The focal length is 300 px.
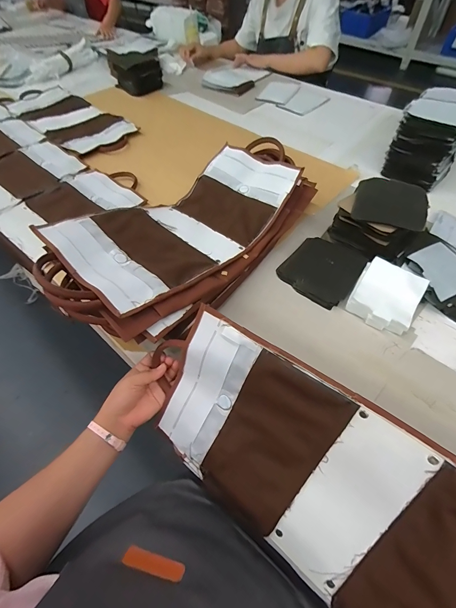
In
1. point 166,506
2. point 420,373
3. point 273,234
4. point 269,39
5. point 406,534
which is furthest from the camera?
point 269,39

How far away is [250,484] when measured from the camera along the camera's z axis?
412 mm

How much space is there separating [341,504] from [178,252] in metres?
0.44

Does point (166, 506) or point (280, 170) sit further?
point (280, 170)

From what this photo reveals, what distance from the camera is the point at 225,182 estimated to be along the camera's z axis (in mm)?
713

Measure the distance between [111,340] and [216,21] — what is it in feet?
6.08

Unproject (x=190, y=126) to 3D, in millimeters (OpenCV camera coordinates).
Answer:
(-132, -627, 1064)

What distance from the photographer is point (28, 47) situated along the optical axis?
1647 millimetres

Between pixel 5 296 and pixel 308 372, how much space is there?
1634 mm

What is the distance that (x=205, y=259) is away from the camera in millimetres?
557

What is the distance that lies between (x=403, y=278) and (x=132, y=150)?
0.85 m

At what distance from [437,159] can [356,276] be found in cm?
42.0

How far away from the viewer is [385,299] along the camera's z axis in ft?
1.83

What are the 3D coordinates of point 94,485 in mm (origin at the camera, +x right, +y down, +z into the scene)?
(-176, 239, 397)

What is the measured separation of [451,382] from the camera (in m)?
0.50

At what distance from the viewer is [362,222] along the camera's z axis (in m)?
0.61

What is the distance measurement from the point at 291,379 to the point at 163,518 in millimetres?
256

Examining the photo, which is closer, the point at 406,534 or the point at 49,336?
the point at 406,534

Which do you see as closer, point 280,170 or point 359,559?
point 359,559

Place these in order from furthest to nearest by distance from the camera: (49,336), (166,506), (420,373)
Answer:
(49,336) → (420,373) → (166,506)

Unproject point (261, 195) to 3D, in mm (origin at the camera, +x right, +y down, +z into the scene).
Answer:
(74, -244, 679)

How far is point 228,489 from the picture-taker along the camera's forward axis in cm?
42.7

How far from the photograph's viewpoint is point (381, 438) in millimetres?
330
